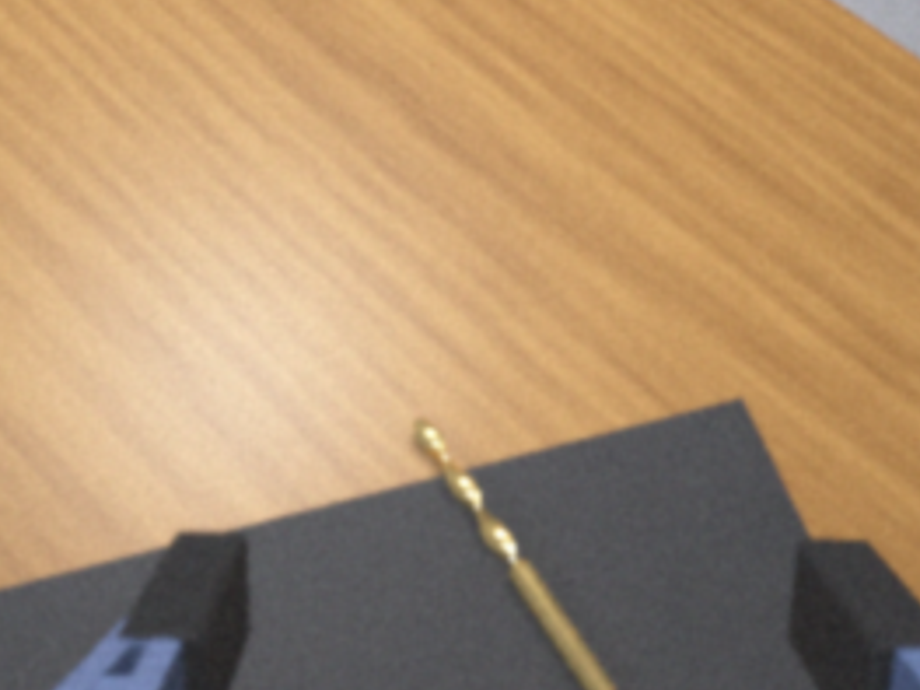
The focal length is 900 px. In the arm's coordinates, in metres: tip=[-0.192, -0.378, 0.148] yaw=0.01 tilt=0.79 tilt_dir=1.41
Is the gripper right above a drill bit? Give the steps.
Drill bit: at (522, 572)
Spot straight below the gripper: (420, 676)
Error right in the picture ≈ 0.022 m
Error up in the picture ≈ 0.021 m
Picture right, in the arm's axes = (cos(yaw), sin(yaw)) = (cos(0.01), sin(0.01)) = (1.000, 0.010)
Picture up, in the arm's axes = (-sin(yaw), cos(yaw)) = (-0.010, 1.000)
Move = error right × picture right + error up × picture up = 0.022 × (1.000, 0.010) + 0.021 × (-0.010, 1.000) = (0.022, 0.021) m
Target = tip + move = (-0.192, -0.378) + (0.022, 0.021) = (-0.170, -0.357) m
Distance to move = √(0.022² + 0.021²) = 0.030 m
Lined up (within 0.02 m)? 0.030 ≥ 0.02, so no
